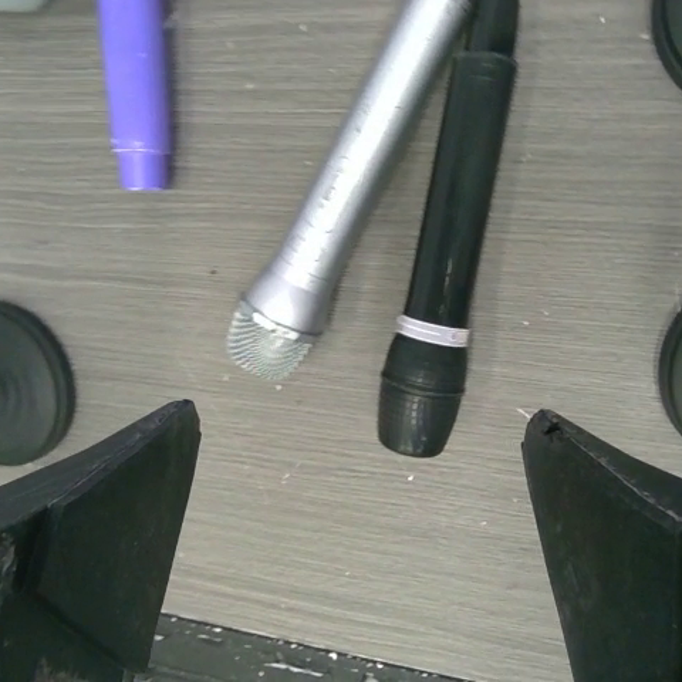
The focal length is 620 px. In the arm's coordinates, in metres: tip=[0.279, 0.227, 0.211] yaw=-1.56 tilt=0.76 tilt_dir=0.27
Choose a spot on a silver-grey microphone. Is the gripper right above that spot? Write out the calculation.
Silver-grey microphone: at (279, 320)
Going straight down, the gripper lands at: (441, 339)
Offset right in the picture: about -0.083 m
Offset up in the picture: about 0.009 m
Picture right, in the arm's axes = (cos(yaw), sin(yaw)) = (cos(-1.56), sin(-1.56)) = (0.011, -1.000)
Picture up, in the arm's axes = (-sin(yaw), cos(yaw)) = (1.000, 0.011)
Move = offset right * picture right + offset up * picture up = -0.083 * (0.011, -1.000) + 0.009 * (1.000, 0.011) = (0.008, 0.083) m
Target = tip + move = (0.279, 0.227) + (0.008, 0.083) = (0.287, 0.310) m
Distance to move = sqrt(0.008^2 + 0.083^2) = 0.083 m
Lined up (within 0.02 m)? 0.083 >= 0.02, so no
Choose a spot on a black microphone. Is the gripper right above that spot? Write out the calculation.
Black microphone: at (421, 391)
Going straight down, the gripper lands at: (441, 339)
Offset right in the picture: about -0.009 m
Offset up in the picture: about -0.026 m
Picture right, in the arm's axes = (cos(yaw), sin(yaw)) = (cos(-1.56), sin(-1.56)) = (0.011, -1.000)
Picture up, in the arm's axes = (-sin(yaw), cos(yaw)) = (1.000, 0.011)
Move = offset right * picture right + offset up * picture up = -0.009 * (0.011, -1.000) + (-0.026) * (1.000, 0.011) = (-0.026, 0.009) m
Target = tip + move = (0.279, 0.227) + (-0.026, 0.009) = (0.253, 0.236) m
Distance to move = sqrt((-0.026)^2 + 0.009^2) = 0.028 m
Lined up (within 0.02 m)? 0.028 >= 0.02, so no
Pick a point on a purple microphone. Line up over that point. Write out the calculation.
Purple microphone: at (132, 49)
Going straight down, the gripper lands at: (441, 339)
Offset right in the picture: about -0.165 m
Offset up in the picture: about 0.150 m
Picture right, in the arm's axes = (cos(yaw), sin(yaw)) = (cos(-1.56), sin(-1.56)) = (0.011, -1.000)
Picture up, in the arm's axes = (-sin(yaw), cos(yaw)) = (1.000, 0.011)
Move = offset right * picture right + offset up * picture up = -0.165 * (0.011, -1.000) + 0.150 * (1.000, 0.011) = (0.148, 0.167) m
Target = tip + move = (0.279, 0.227) + (0.148, 0.167) = (0.427, 0.394) m
Distance to move = sqrt(0.148^2 + 0.167^2) = 0.223 m
Lined up already (within 0.02 m)? 0.223 >= 0.02, so no
